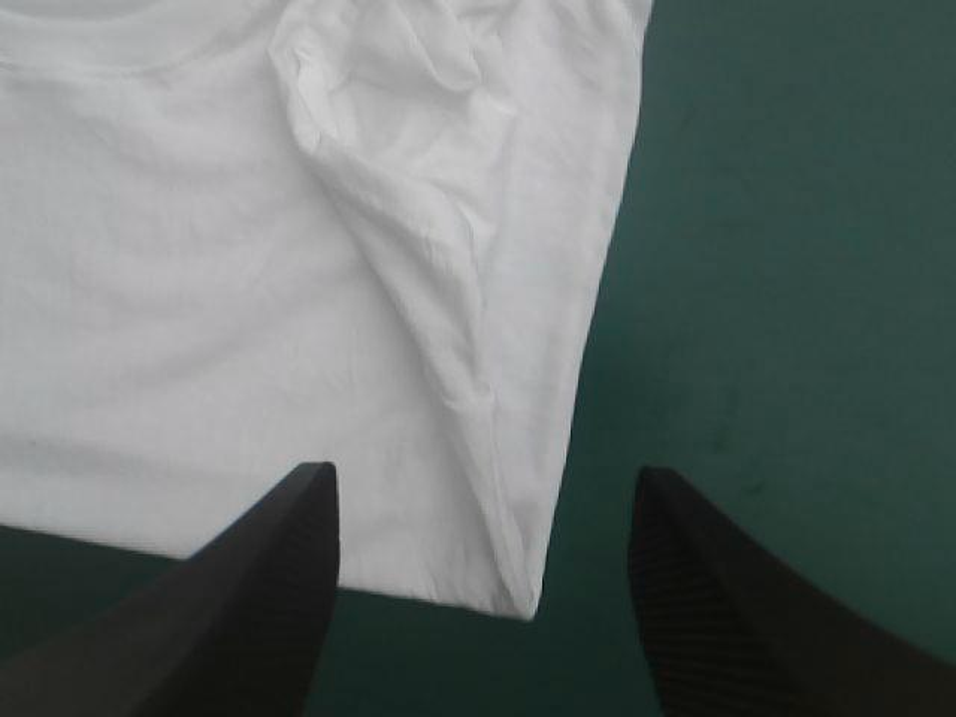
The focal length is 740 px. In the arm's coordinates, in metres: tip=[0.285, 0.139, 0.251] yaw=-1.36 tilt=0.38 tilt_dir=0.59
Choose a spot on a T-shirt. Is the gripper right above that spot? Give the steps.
T-shirt: pixel (306, 227)
Going straight down, the gripper lands at: (539, 403)
Gap right in the picture ≈ -0.094 m
Gap up in the picture ≈ 0.068 m
Picture right, in the arm's axes = (cos(yaw), sin(yaw)) = (cos(-1.36), sin(-1.36)) = (0.209, -0.978)
Picture up, in the arm's axes = (-sin(yaw), cos(yaw)) = (0.978, 0.209)
Move = gap right × picture right + gap up × picture up = -0.094 × (0.209, -0.978) + 0.068 × (0.978, 0.209) = (0.047, 0.106) m
Target = tip + move = (0.285, 0.139) + (0.047, 0.106) = (0.332, 0.245) m
Distance to move = √(0.047² + 0.106²) = 0.116 m
Lined up (within 0.02 m)? 0.116 ≥ 0.02, so no
